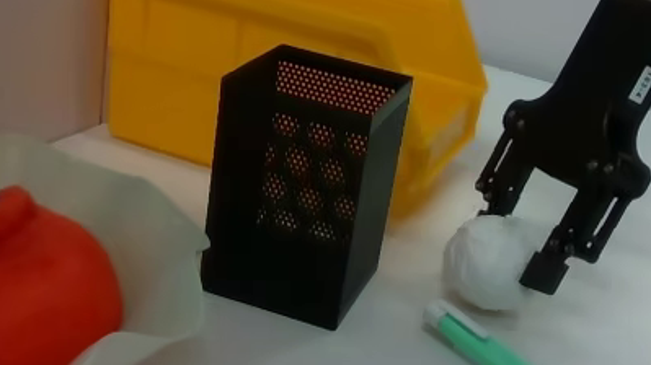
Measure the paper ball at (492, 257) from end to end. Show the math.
Real span ≈ 4.8 cm
Edges: (478, 308), (504, 217)
Span in the image = √((504 - 478)² + (308 - 217)²) = 95 px
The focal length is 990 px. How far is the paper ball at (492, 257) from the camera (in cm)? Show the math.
Distance = focal length × real span / span in the image = 990 × 4.8 / 95 = 50.0 cm
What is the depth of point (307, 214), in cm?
45.4
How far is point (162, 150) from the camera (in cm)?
62.6
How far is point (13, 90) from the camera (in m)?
0.571
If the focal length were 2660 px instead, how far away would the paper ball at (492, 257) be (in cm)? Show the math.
Distance = focal length × real span / span in the image = 2660 × 4.8 / 95 = 134.4 cm
